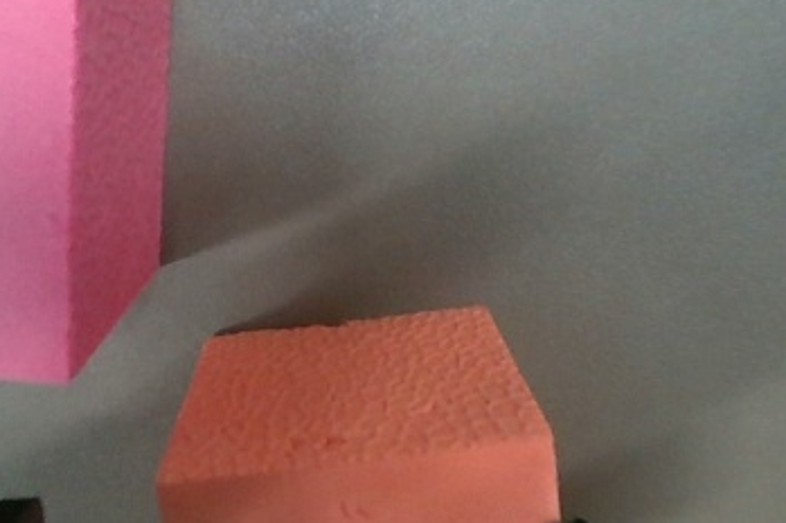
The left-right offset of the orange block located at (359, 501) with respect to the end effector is 1.0 centimeters right.
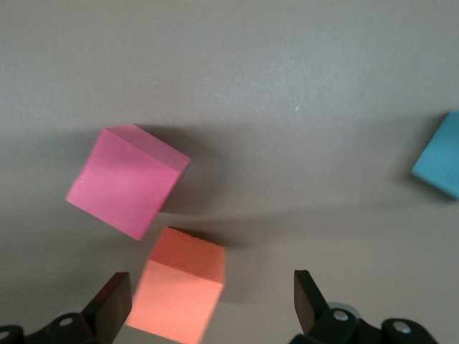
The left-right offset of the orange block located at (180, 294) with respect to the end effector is 2.8 centimeters left.
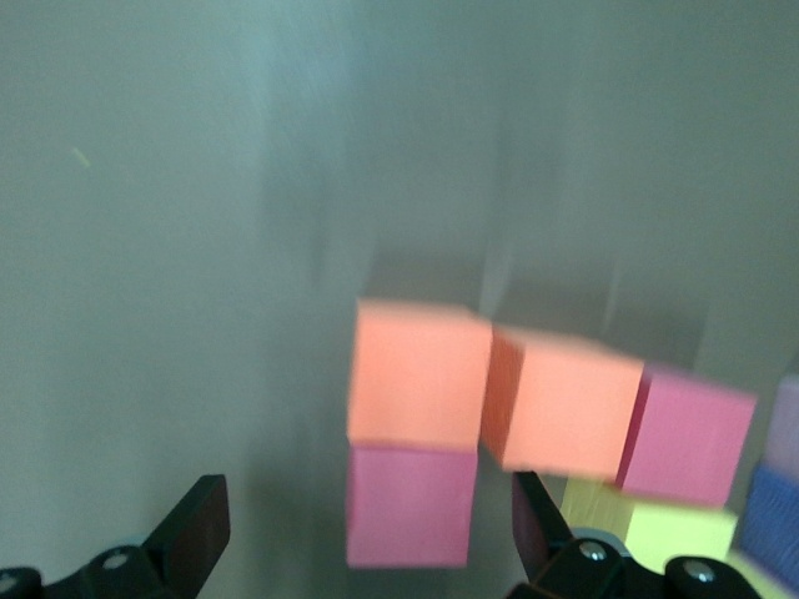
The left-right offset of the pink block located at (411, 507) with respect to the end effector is 1.5 centimeters right.
